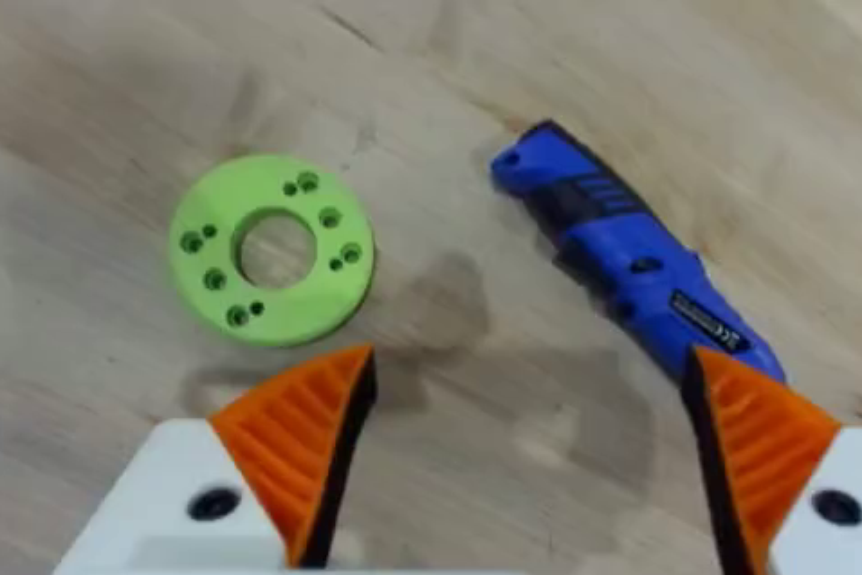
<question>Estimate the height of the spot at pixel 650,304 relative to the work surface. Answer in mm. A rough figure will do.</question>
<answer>It's 38 mm up.</answer>
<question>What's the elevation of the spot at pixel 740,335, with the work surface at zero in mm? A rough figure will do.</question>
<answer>Its height is 46 mm.</answer>
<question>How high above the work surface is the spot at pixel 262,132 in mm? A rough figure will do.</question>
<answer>It's 0 mm up.</answer>
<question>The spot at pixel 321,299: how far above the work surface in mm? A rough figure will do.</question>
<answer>Its height is 18 mm.</answer>
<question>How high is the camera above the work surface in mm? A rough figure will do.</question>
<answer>It's 341 mm up.</answer>
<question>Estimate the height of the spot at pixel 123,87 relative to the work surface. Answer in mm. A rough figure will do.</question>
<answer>Its height is 0 mm.</answer>
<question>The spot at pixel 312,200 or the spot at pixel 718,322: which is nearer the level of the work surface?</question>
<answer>The spot at pixel 312,200 is lower.</answer>
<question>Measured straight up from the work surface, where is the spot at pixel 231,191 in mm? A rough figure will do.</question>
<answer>It's 17 mm up.</answer>
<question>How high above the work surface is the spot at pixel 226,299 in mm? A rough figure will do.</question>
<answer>Its height is 18 mm.</answer>
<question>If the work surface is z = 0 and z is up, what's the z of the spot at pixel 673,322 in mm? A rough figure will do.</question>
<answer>It's 41 mm up.</answer>
